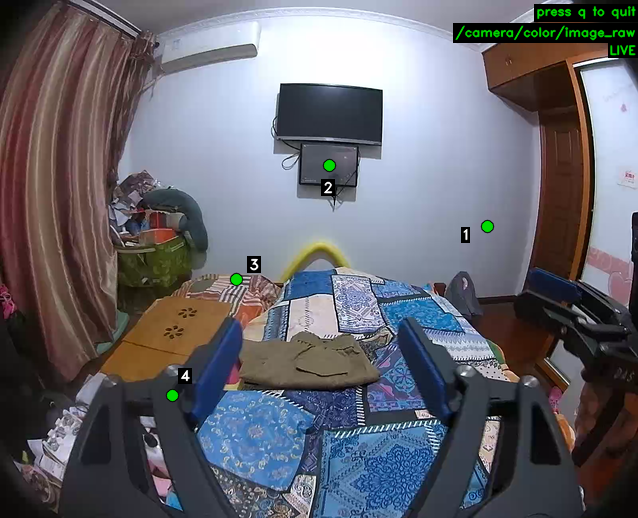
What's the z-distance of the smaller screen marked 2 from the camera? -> Roughly 1.58 m
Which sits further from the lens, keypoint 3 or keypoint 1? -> Keypoint 1
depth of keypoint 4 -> Roughly 0.07 m
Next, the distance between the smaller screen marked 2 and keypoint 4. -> Roughly 1.66 m
